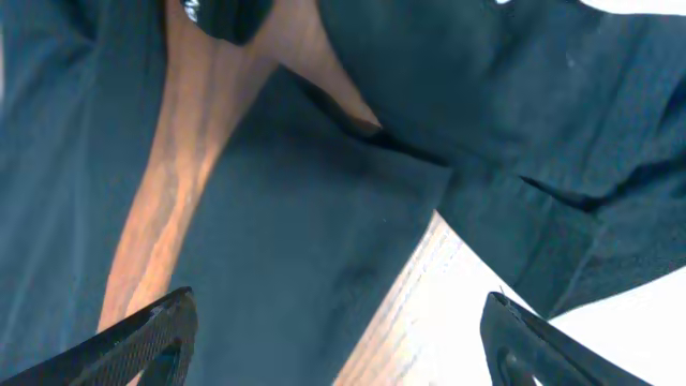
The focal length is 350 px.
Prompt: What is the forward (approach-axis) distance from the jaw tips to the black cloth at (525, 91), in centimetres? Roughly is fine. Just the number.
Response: 9

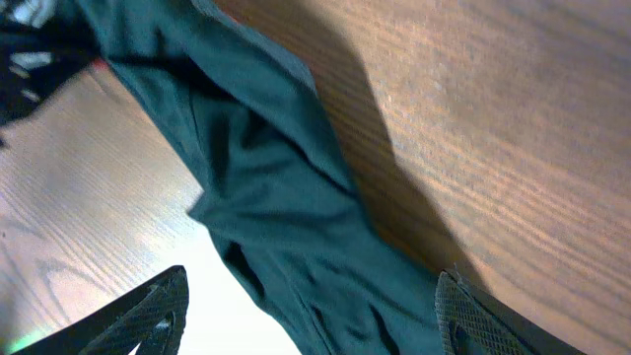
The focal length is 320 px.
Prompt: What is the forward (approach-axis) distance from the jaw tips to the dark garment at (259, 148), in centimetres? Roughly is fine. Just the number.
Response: 15

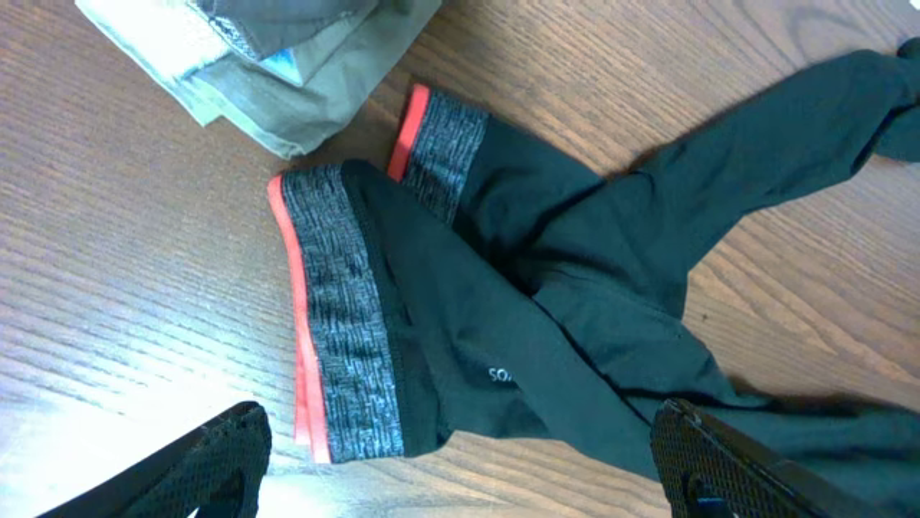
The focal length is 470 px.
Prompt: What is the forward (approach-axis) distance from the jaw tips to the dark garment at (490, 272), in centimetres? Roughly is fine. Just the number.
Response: 14

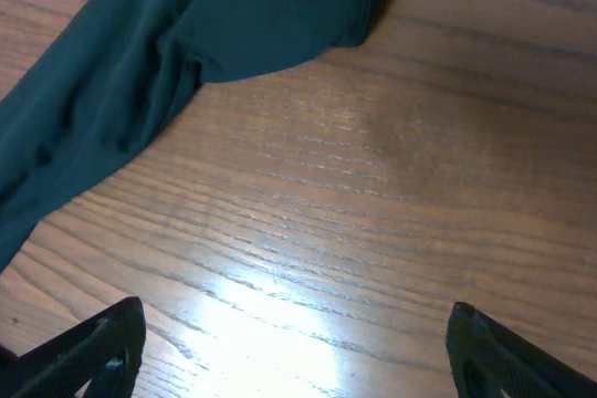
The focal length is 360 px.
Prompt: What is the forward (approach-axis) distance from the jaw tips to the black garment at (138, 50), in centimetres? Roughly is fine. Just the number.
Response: 15

